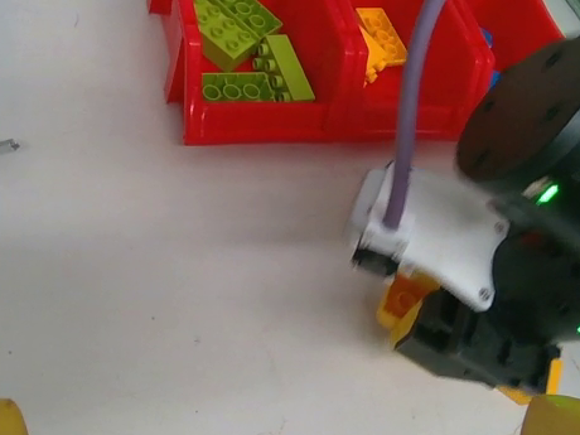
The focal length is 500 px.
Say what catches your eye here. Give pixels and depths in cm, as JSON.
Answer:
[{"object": "red containers", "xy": [264, 120], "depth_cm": 34.7}]

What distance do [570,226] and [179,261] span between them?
8.87 inches

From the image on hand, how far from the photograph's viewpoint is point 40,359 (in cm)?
26.3

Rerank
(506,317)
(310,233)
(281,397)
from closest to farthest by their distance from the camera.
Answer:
1. (506,317)
2. (281,397)
3. (310,233)

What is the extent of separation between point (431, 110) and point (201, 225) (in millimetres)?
208

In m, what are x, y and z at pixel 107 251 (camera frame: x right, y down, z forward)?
(-0.114, 0.021, 0.304)

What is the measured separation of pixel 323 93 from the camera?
1.238ft

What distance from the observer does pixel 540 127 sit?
0.158 meters

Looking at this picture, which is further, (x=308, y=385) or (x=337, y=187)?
(x=337, y=187)

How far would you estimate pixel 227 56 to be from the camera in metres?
0.388

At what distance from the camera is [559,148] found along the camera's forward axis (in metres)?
0.151

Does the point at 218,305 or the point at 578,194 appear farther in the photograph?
the point at 218,305

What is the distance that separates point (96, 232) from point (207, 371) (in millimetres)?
111

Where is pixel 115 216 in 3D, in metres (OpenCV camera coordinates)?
(-0.113, -0.001, 0.316)

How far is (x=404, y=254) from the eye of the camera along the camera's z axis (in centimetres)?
23.6

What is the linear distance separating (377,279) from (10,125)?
10.83 inches

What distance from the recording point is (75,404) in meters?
0.260

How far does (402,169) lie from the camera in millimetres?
222
